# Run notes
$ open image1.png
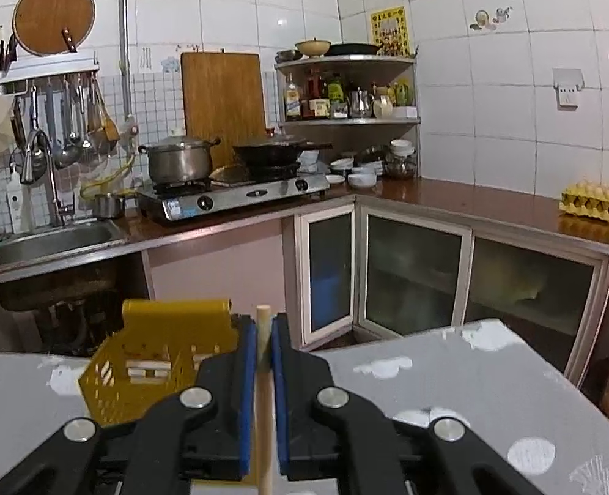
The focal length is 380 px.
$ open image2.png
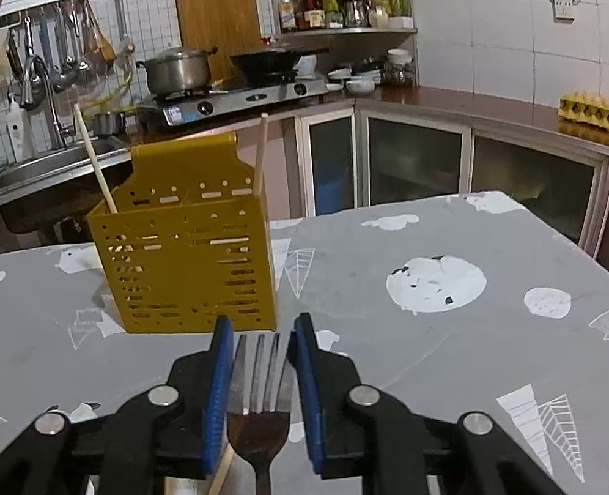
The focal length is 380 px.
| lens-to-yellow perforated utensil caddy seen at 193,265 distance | 31 centimetres |
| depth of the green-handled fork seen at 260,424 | 11 centimetres |
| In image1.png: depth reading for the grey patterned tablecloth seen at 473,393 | 41 centimetres |
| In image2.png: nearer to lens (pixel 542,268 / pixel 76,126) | Pixel 542,268 |
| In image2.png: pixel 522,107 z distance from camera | 128 centimetres |
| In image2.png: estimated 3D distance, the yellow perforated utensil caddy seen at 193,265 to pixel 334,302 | 14 centimetres |
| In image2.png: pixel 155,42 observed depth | 140 centimetres |
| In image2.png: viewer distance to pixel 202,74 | 124 centimetres |
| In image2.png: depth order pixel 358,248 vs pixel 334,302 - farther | Pixel 358,248 |
